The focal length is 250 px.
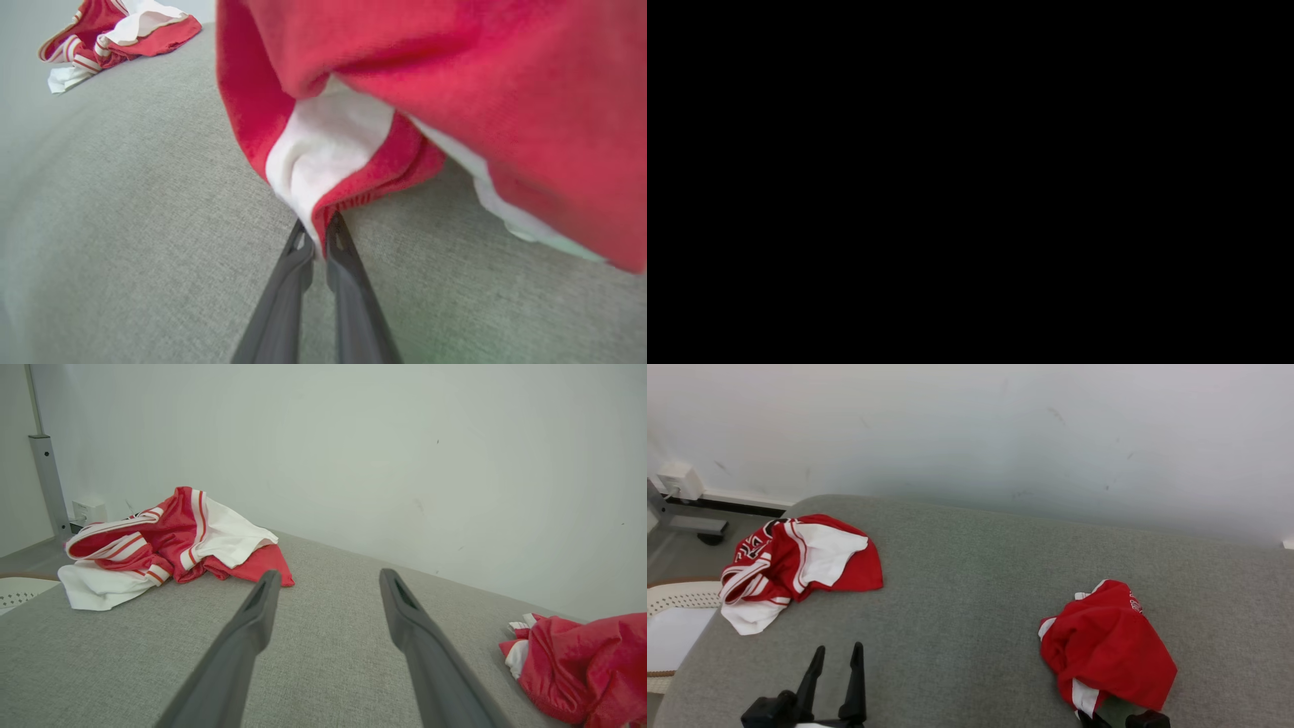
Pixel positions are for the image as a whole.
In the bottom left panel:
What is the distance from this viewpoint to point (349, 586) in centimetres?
34.3

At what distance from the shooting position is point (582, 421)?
545 millimetres

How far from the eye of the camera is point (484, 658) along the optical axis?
0.274 m

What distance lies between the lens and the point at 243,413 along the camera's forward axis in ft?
2.086

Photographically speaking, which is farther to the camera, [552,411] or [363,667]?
[552,411]

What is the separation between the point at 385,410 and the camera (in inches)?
23.33

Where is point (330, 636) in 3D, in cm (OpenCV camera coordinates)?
(0.9, 9.9, 25.2)

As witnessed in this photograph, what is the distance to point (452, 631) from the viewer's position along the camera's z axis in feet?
0.998

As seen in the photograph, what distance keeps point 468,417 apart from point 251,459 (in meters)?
0.548

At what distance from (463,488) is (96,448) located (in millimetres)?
1044

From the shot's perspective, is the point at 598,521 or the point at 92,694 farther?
the point at 598,521

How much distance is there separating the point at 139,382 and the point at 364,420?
0.592 m

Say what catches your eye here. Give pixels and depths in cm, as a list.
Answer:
- garment (581, 662): 20.8 cm

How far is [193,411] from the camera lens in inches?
25.51

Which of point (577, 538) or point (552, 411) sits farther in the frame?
point (577, 538)

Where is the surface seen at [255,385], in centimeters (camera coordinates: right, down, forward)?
(-16.2, -37.3, 60.7)

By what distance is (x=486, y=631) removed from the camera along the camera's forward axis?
1.068 feet

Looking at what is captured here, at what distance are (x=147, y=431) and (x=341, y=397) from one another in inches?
21.20
